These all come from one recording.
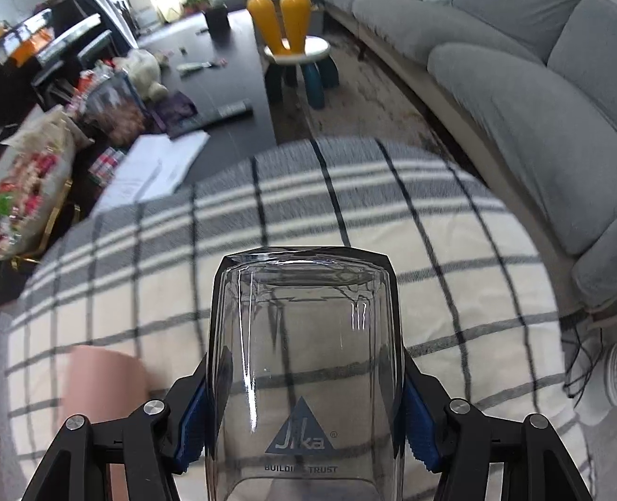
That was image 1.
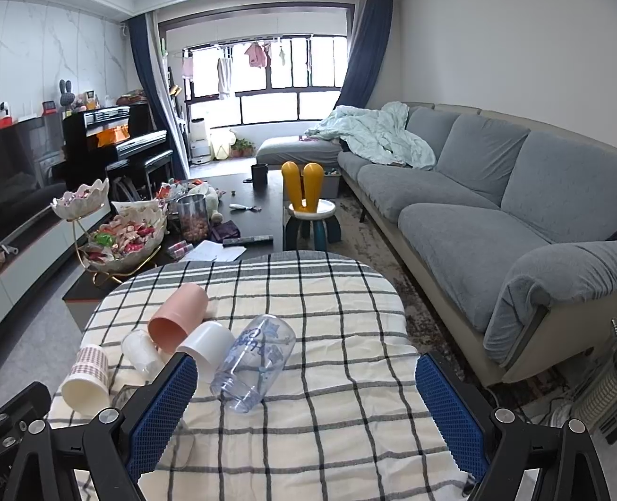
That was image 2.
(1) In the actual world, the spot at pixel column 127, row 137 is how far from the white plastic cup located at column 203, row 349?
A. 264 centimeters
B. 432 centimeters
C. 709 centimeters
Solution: A. 264 centimeters
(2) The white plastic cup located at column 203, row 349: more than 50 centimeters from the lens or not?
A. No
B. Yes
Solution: A. No
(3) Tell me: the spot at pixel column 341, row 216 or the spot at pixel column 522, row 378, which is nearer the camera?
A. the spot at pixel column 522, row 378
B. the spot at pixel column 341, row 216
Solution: A. the spot at pixel column 522, row 378
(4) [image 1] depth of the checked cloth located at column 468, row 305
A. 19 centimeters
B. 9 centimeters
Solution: A. 19 centimeters
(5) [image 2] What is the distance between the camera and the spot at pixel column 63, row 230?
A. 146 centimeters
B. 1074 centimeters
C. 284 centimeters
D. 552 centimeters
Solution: A. 146 centimeters
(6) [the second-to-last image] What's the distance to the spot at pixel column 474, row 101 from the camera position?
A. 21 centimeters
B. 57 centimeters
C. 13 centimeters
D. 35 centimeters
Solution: B. 57 centimeters
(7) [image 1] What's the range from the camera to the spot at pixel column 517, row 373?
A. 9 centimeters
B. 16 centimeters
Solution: B. 16 centimeters
